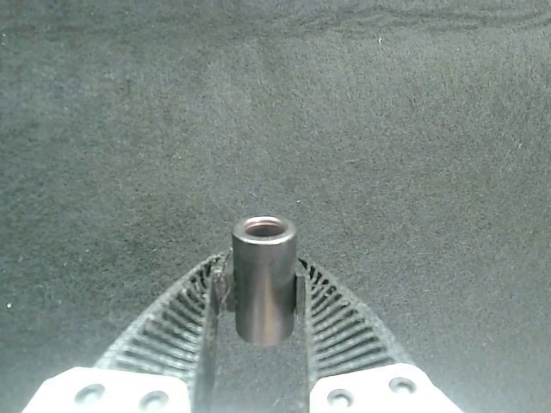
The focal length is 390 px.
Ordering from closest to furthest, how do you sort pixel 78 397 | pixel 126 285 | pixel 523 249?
1. pixel 78 397
2. pixel 126 285
3. pixel 523 249

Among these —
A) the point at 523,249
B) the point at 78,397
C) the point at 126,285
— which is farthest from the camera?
the point at 523,249

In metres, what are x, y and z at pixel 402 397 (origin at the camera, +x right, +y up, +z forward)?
(0.025, -0.038, 0.075)

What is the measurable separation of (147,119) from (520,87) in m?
0.224

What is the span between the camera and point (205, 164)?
0.187m

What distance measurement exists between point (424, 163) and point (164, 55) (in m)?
0.148

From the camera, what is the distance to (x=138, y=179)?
17.8 cm

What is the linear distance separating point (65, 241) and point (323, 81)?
0.490 feet

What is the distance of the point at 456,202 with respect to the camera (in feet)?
0.698

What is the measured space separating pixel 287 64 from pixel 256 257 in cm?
13.4

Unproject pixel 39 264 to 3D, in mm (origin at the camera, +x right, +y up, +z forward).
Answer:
(-96, -26, 161)

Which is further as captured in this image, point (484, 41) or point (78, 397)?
point (484, 41)

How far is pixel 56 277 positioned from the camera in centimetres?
16.1

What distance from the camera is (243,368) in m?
0.168

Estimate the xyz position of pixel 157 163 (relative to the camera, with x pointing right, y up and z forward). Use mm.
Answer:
(-54, 17, 182)

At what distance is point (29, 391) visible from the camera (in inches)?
5.82

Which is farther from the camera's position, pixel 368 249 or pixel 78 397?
pixel 368 249

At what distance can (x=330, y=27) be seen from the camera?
0.732 ft

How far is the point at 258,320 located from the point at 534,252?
7.04 inches

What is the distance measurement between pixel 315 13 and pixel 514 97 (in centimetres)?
13.3

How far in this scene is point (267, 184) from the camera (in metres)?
0.191

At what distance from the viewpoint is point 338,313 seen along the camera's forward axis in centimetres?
10.0

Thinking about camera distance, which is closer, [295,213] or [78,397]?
[78,397]
